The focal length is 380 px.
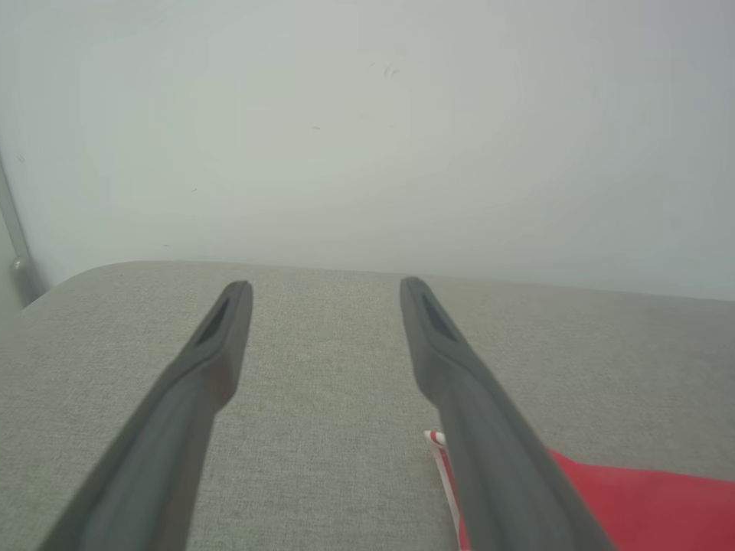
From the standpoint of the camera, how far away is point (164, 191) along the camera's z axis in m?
0.622

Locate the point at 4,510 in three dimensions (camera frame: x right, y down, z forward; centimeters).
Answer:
(-20.5, 13.4, 19.3)

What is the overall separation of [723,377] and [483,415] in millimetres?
442

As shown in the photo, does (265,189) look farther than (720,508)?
Yes

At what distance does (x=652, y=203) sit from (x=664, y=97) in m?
0.178

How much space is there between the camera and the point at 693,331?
44.0 cm

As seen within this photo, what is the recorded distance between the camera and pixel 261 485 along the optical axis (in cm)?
22.5

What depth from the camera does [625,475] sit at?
25.6 cm

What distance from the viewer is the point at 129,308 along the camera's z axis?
1.218 feet

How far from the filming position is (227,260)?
0.684 m

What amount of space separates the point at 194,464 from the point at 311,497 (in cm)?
18.7

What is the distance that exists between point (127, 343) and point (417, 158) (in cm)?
48.1

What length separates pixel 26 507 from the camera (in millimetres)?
196

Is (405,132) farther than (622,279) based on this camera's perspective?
No

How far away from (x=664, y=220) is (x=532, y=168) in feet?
0.916

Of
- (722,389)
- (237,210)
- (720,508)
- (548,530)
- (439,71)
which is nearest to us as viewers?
(548,530)

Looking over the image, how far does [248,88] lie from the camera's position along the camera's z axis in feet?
1.805

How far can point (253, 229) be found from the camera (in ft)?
2.156

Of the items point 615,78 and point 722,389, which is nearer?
point 722,389

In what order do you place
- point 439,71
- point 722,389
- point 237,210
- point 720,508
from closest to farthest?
point 720,508 < point 722,389 < point 439,71 < point 237,210

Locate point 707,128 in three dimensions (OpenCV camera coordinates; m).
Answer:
(0.555, -0.240, 0.609)

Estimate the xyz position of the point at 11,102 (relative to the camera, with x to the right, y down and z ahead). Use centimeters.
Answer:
(-57.4, -27.9, 53.8)

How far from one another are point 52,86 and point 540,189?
2.650ft
